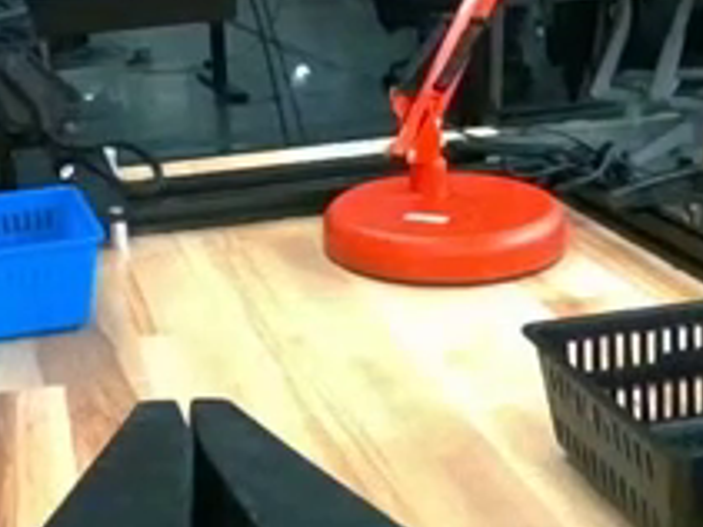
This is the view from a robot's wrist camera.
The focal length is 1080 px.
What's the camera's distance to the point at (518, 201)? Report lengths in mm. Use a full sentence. The distance from the camera to the point at (518, 201) is 728 mm.
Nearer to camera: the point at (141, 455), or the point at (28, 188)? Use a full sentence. Out of the point at (141, 455) and the point at (28, 188), closest to the camera is the point at (141, 455).
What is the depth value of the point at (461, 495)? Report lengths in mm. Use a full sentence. From the lens, the point at (461, 495) is about 457 mm away.
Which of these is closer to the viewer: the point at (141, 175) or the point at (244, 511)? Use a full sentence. From the camera's viewpoint, the closer of the point at (141, 175) and the point at (244, 511) is the point at (244, 511).
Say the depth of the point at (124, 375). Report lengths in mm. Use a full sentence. The range from the camera to the point at (124, 375) is 549 mm.
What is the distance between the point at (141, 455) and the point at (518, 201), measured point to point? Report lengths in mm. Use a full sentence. The segment joining the point at (141, 455) and the point at (518, 201) has a length of 652 mm.
